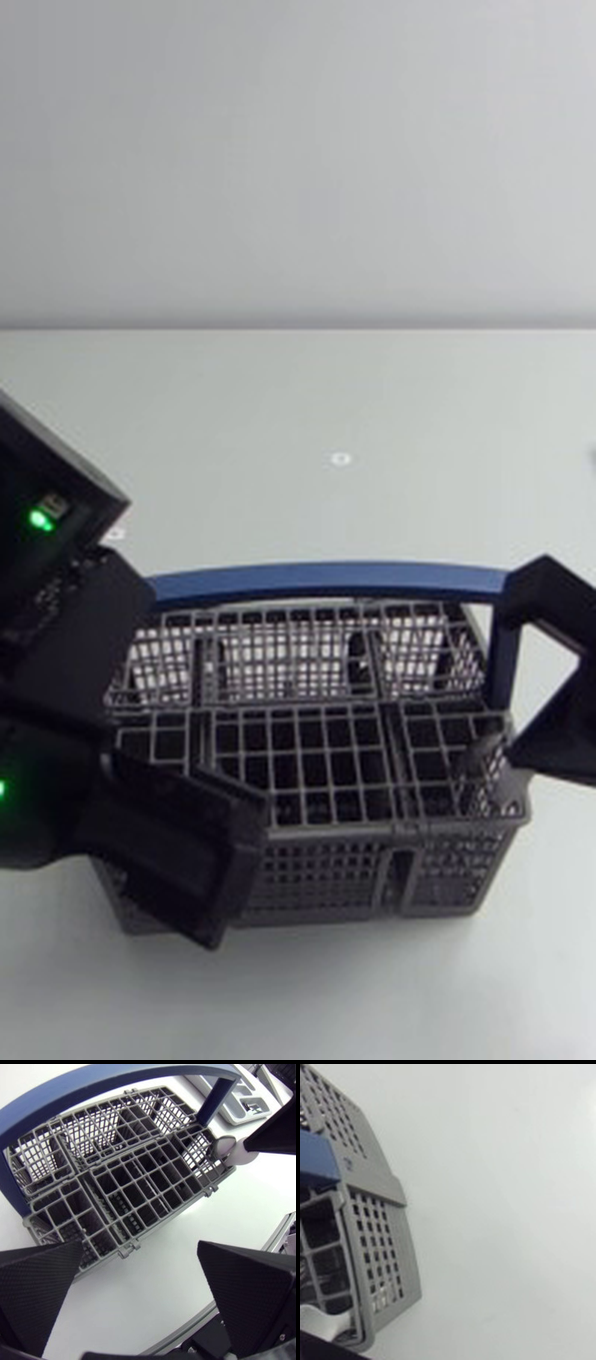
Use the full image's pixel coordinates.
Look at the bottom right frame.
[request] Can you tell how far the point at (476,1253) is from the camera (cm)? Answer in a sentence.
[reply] The point at (476,1253) is at a depth of 25.2 cm.
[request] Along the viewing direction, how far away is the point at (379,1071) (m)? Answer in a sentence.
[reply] In this image, the depth of the point at (379,1071) is roughly 0.269 m.
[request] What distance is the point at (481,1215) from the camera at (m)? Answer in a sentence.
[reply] The point at (481,1215) lies at roughly 0.253 m from the camera.
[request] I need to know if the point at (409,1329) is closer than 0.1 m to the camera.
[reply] no
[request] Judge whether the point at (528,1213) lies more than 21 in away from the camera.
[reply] no
